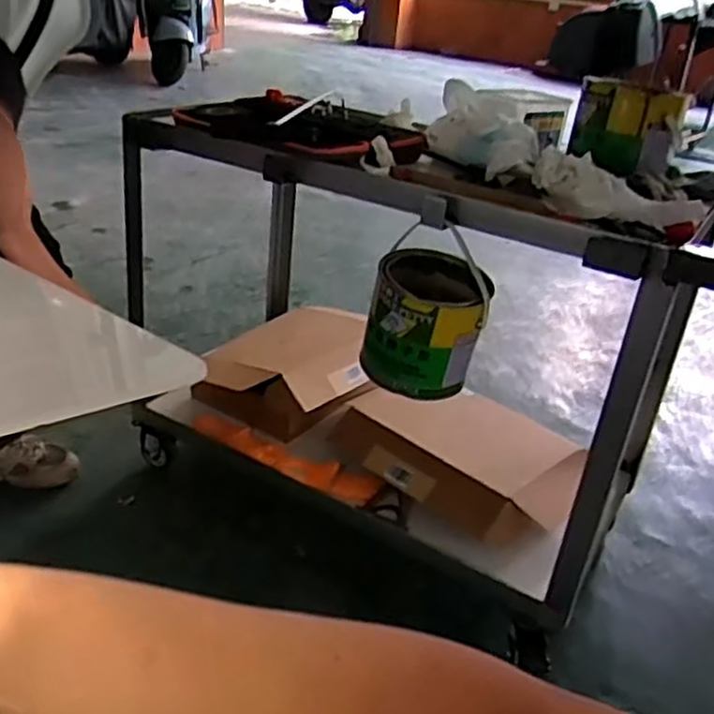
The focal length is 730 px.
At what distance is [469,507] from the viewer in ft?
3.891

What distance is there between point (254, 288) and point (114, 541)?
97.9cm

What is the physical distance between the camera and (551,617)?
1061mm

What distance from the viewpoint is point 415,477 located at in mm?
1241

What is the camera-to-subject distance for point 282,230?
1.643 m

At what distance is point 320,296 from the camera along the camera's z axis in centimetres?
233.5

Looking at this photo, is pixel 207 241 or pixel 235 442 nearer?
pixel 235 442

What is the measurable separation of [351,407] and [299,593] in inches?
13.63

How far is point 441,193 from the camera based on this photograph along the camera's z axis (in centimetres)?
94.9

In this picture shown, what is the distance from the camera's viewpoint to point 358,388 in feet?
4.502

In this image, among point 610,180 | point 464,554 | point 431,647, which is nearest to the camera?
point 431,647

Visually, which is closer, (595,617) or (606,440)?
(606,440)

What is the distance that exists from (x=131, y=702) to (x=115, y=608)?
35mm

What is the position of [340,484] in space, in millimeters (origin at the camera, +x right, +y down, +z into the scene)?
(-29, 226, 1292)

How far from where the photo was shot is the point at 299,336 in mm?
1460

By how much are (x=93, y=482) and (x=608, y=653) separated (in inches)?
38.45

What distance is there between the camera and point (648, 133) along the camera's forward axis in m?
1.030

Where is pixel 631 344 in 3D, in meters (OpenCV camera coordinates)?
(0.330, -0.015, 0.880)

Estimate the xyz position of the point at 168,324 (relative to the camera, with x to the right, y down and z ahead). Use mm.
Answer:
(-505, -86, 1955)

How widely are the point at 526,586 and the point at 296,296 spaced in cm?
146.0

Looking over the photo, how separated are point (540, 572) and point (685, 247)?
0.521m

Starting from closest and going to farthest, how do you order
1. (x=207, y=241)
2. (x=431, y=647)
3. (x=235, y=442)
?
(x=431, y=647) < (x=235, y=442) < (x=207, y=241)

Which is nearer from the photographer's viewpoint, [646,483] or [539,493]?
[539,493]
